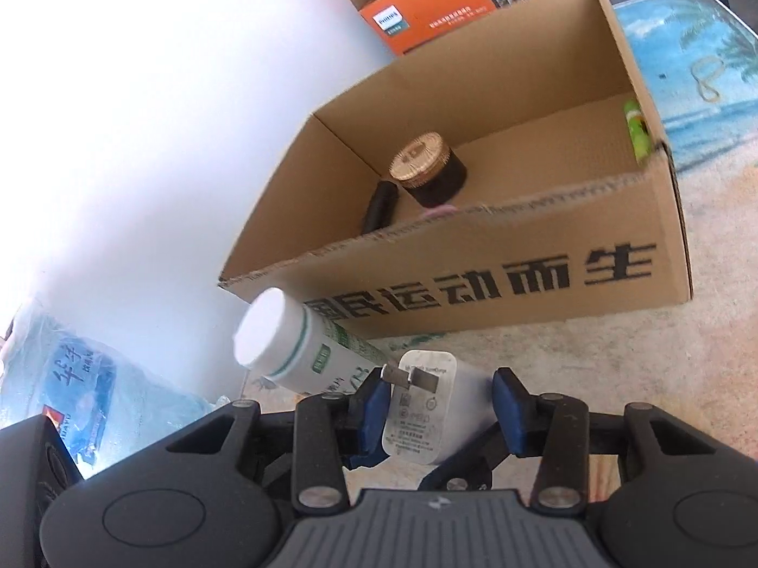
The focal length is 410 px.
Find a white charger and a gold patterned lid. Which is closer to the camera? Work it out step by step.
White charger: pixel (441, 396), depth ≈ 13.5 cm
Gold patterned lid: pixel (423, 158), depth ≈ 33.6 cm
Depths: 13.5 < 33.6
Answer: white charger
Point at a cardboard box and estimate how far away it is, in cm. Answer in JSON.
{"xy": [562, 229], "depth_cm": 15.5}
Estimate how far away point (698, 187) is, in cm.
21.9
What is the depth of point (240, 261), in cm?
30.4
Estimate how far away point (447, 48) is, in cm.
30.2
